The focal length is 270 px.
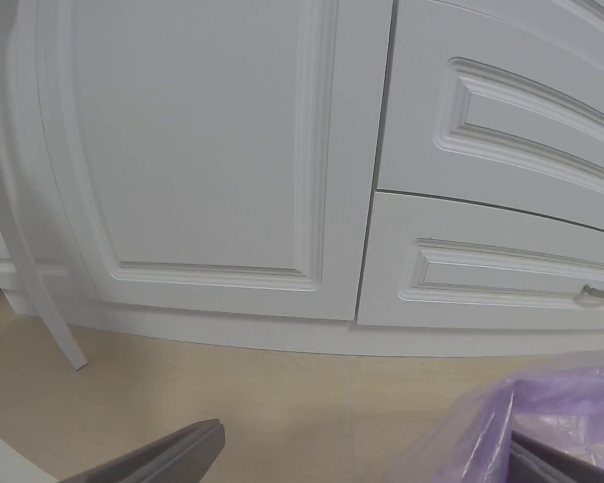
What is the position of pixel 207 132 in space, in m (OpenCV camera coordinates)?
(-0.094, -0.109, 0.262)

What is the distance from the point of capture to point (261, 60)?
0.227 m

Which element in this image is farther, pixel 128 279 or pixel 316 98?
pixel 128 279

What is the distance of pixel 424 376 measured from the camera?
34.9 centimetres

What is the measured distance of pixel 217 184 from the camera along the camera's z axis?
286 mm

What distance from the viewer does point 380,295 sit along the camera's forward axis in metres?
0.323

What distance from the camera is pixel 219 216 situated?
30.2cm

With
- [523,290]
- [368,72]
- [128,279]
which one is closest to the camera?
[368,72]

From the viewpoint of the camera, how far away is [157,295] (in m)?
0.366

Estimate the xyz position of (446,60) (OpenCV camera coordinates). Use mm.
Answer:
(119, -167, 201)

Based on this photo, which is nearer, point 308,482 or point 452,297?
point 308,482

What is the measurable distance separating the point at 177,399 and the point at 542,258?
0.535 m

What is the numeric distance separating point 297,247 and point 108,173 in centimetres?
24.1

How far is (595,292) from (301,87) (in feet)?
1.588

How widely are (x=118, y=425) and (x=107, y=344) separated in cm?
17.7

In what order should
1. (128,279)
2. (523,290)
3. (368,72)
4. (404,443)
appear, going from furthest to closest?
(128,279)
(523,290)
(404,443)
(368,72)

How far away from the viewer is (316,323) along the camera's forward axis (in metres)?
0.363

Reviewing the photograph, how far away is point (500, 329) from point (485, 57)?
1.198 ft

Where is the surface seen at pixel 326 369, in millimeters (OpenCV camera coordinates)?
(33, 190, 373)

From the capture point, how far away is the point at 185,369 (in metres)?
0.375

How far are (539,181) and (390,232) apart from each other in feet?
0.588

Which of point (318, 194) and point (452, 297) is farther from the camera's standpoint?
point (452, 297)

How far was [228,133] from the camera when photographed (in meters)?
0.261
